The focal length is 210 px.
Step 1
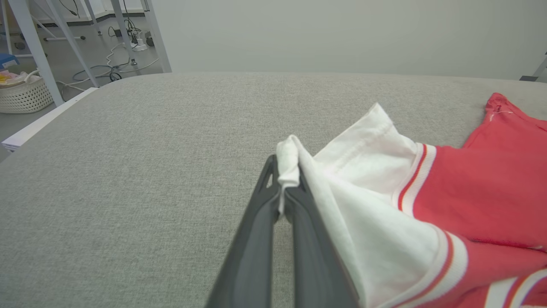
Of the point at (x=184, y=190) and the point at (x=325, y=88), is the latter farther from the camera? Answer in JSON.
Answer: {"answer": true}
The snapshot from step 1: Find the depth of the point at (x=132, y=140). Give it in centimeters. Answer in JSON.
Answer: {"answer_cm": 24.6}
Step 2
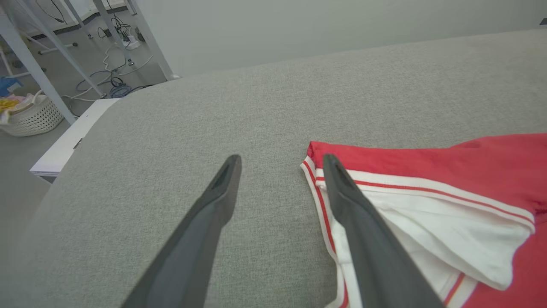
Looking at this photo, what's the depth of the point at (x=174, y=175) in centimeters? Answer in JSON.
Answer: {"answer_cm": 24.4}
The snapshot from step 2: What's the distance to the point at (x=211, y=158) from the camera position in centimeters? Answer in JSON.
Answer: {"answer_cm": 25.1}
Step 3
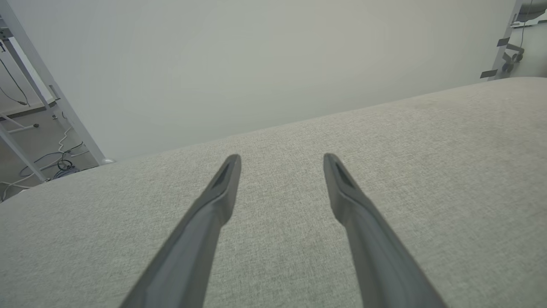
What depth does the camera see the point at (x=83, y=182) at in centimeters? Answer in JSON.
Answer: {"answer_cm": 28.2}
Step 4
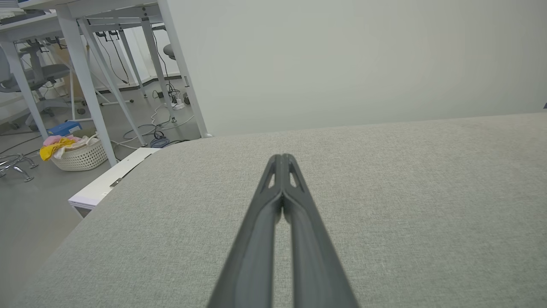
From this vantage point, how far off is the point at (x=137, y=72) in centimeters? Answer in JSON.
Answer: {"answer_cm": 240.2}
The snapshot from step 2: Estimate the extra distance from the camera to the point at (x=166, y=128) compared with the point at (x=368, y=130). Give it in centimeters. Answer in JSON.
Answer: {"answer_cm": 6.1}
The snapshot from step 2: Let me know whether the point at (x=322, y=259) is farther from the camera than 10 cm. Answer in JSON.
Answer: {"answer": true}
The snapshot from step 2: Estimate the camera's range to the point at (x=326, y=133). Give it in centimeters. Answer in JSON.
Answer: {"answer_cm": 24.8}
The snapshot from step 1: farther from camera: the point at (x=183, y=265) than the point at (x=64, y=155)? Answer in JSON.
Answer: {"answer": false}
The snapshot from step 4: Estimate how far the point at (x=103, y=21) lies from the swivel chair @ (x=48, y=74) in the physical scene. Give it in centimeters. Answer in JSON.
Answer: {"answer_cm": 140.1}
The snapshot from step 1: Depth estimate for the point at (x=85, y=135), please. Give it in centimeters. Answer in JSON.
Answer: {"answer_cm": 26.0}
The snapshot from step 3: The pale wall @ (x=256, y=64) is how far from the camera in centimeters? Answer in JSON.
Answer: {"answer_cm": 49.5}
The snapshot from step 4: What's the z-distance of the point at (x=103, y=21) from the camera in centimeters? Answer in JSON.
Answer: {"answer_cm": 116.4}
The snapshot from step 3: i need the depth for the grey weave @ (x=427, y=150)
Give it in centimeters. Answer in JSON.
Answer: {"answer_cm": 22.3}
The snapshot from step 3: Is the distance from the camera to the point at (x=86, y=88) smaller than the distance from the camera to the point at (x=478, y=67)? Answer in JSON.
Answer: {"answer": true}
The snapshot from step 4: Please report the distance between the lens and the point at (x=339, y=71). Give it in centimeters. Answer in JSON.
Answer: {"answer_cm": 61.8}
